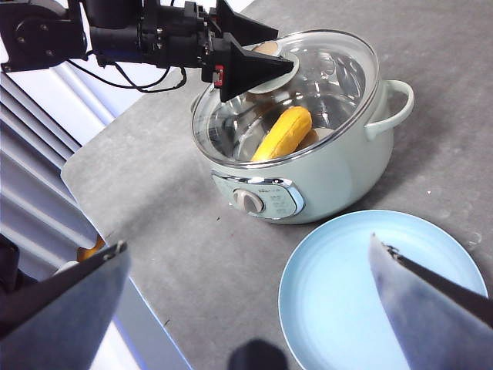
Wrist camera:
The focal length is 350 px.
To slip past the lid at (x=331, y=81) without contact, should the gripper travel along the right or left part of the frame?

left

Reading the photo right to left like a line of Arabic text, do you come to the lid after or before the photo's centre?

before

